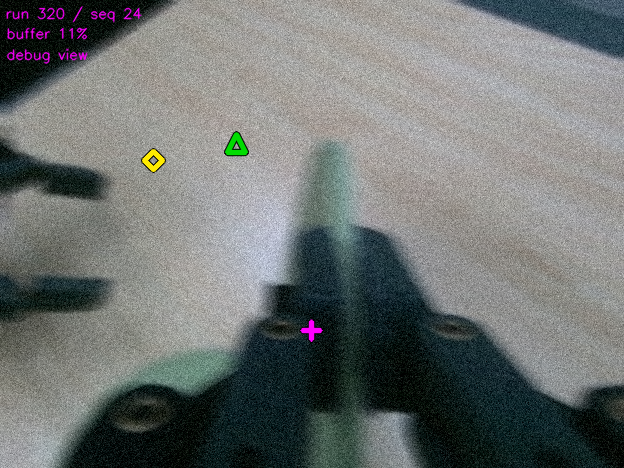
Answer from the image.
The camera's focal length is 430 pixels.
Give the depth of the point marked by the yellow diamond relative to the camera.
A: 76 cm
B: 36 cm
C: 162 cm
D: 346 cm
B
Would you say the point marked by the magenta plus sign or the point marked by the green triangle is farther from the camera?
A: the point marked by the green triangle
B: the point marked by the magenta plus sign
A
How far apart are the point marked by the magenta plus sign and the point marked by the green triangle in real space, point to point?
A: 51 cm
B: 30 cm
B
